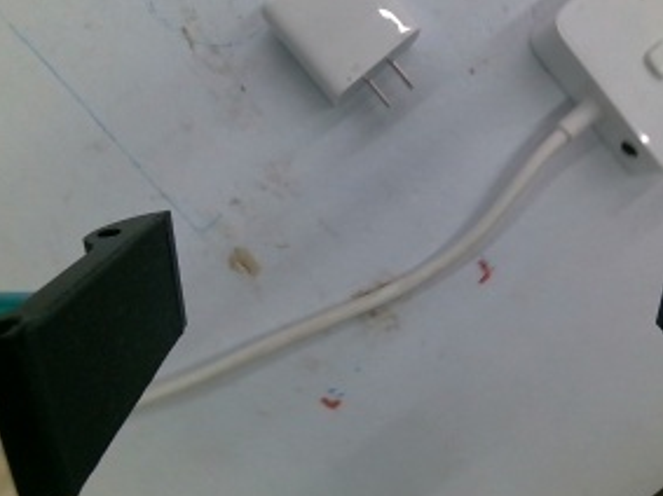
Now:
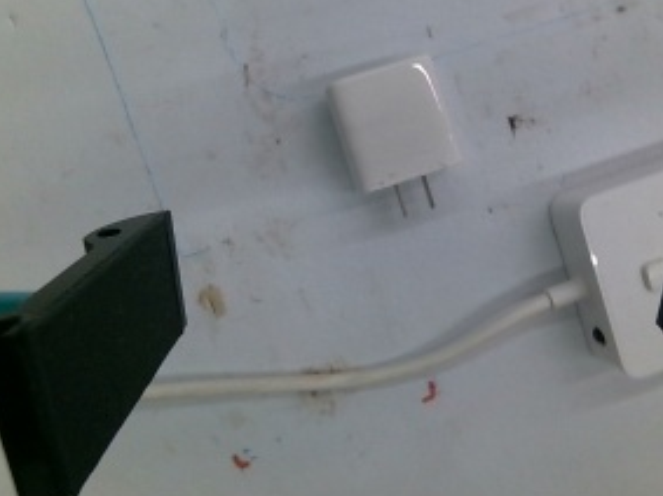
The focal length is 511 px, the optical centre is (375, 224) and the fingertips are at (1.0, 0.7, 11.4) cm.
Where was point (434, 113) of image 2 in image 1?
out of view
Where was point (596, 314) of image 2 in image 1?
[618, 129]
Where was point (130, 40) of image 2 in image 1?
[70, 51]
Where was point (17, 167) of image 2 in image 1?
[21, 208]
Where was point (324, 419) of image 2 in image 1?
[392, 335]
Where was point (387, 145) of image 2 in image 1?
[340, 39]
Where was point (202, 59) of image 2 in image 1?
[141, 40]
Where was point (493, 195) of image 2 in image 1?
[468, 55]
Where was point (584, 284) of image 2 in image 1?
[594, 103]
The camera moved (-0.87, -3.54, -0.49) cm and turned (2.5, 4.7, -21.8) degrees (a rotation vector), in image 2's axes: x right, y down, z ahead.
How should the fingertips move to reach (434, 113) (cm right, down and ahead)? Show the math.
Match in image 1: out of view, so can't triangulate
Estimated depth ≈ 21.1 cm
Right of the camera = (x - centre x) · depth / focal length = (434 - 375) · 21.1 / 511 = 2.4 cm
Down from the camera = (y - centre y) · depth / focal length = (113 - 224) · 21.1 / 511 = -4.6 cm
Offset = (right, down, depth) - fingertips = (2.4, -4.6, 21.1) - (1.0, 0.7, 11.4) = (1.4, -5.3, 9.7) cm
Would the fingertips close on that exact spot? no
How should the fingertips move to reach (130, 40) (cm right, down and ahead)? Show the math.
Match in image 1: (70, 51)
Lens distortion: small
With the camera's turn undone = (70, 51) rotated by (-2.5, -4.7, 21.8) degrees = (104, -44)
Shift in y = -44 - 40 = -84 px
Pixels from centre = -44 - 224 = -268 px
Depth = (focal length · move down - pixels from centre · move ahead) / shift = (511 · (-3.54) - (-268) · (-0.49)) / (-84) = (-1808.94 - 131.32) / (-84) = -1940.26 / (-84) = 23.1 cm
Right of the camera = (x - centre x) · depth / focal length = (130 - 375) · 23.1 / 511 = -11.1 cm
Down from the camera = (y - centre y) · depth / focal length = (40 - 224) · 23.1 / 511 = -8.3 cm
Offset = (right, down, depth) - fingertips = (-11.1, -8.3, 23.1) - (1.0, 0.7, 11.4) = (-12.1, -9.0, 11.7) cm
Would the fingertips close on that exact spot? no
